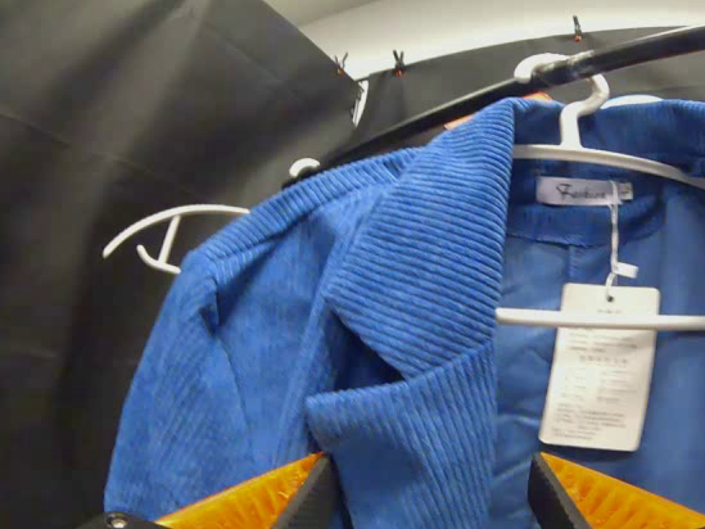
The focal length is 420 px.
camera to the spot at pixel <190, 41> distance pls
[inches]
28.4 in
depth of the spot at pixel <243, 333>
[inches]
7.8 in
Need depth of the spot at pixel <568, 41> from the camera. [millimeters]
789 mm
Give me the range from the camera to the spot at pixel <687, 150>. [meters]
0.161 m
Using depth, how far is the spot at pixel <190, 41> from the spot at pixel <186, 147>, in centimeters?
27.5 cm
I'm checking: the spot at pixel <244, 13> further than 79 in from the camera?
no
